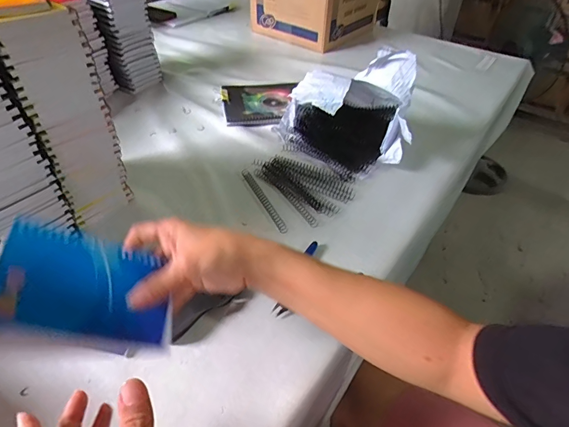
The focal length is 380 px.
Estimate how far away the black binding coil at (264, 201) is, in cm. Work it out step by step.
Edges: (243, 170), (285, 232)
True size ≈ 11.8 cm
Size in the image = √((285 − 243)² + (232 − 170)²) = 75 px
Distance from the camera = focal length × true size ÷ size in the image = 380 × 11.8 ÷ 75 = 59.8 cm
